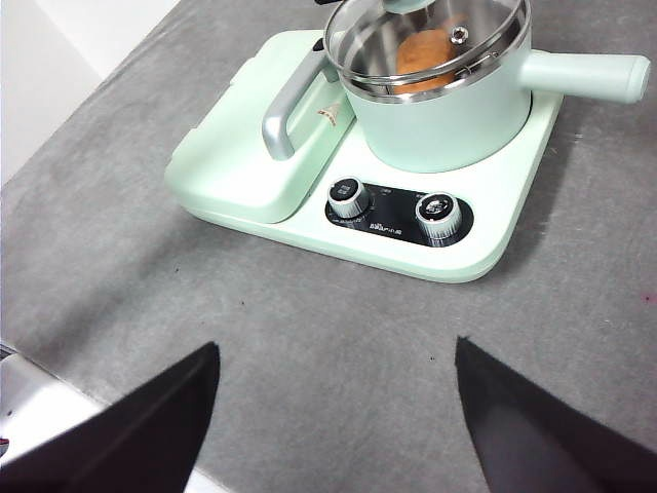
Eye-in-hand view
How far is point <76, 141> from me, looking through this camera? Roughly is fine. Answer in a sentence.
It's 79 centimetres away.
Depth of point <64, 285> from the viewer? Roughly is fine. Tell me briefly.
Around 58 centimetres.
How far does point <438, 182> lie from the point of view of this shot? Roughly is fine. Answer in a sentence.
It's about 40 centimetres away.
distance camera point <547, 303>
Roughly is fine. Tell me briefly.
Depth: 36 centimetres.
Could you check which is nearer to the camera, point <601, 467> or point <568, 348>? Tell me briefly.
Point <601, 467>, by the look of it.
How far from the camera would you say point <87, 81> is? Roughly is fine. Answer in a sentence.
That's 147 centimetres.
